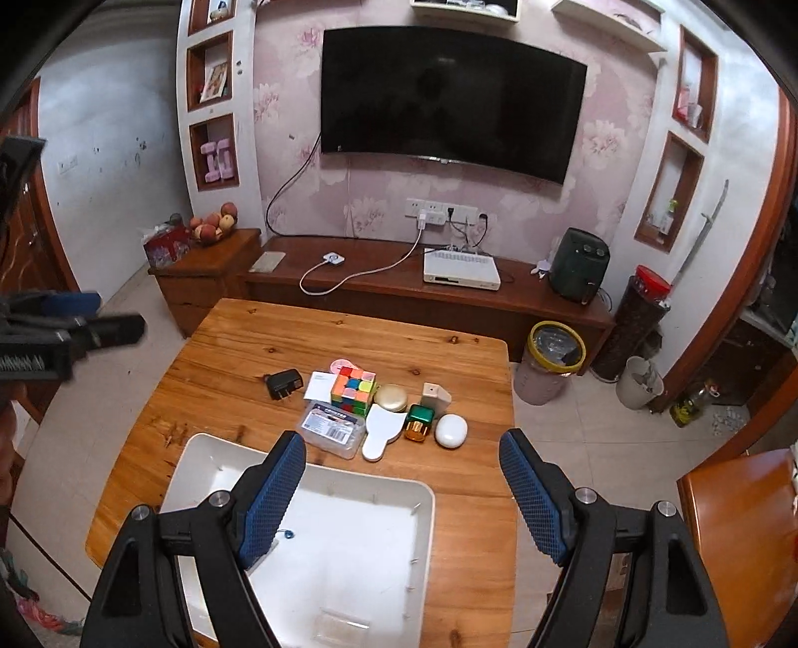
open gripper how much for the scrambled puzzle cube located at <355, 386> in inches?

2.3

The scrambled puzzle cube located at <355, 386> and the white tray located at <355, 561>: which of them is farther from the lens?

scrambled puzzle cube

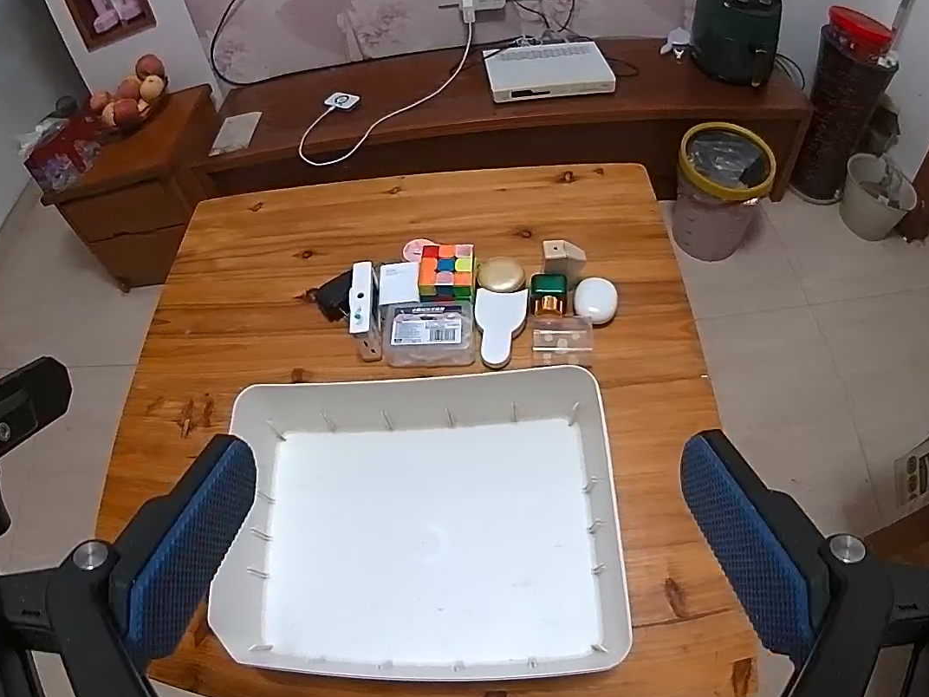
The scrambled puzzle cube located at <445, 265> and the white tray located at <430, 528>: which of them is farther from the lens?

scrambled puzzle cube

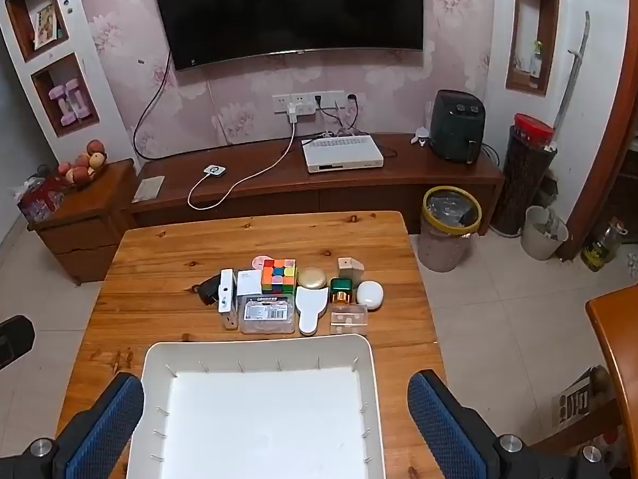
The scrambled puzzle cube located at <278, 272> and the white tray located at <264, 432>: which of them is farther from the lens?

scrambled puzzle cube

